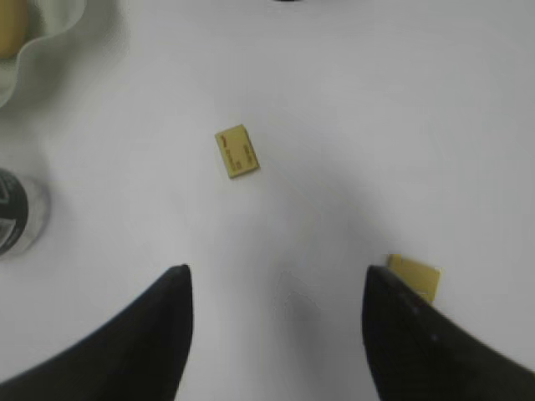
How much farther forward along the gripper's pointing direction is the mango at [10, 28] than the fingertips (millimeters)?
192 millimetres
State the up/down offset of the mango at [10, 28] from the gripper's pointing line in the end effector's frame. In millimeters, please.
71 millimetres up
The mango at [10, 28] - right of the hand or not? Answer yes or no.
No
